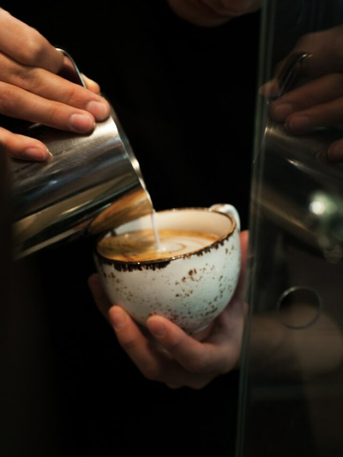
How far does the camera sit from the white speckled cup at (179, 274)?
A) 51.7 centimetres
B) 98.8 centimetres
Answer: A
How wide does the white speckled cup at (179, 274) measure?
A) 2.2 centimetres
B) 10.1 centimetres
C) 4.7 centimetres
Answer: B
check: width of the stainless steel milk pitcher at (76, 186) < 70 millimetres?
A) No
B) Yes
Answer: A
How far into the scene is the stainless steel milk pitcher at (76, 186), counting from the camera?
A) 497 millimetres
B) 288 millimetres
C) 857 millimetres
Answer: A
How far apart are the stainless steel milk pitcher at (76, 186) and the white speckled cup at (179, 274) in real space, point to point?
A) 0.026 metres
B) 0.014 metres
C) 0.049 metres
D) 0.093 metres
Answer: D
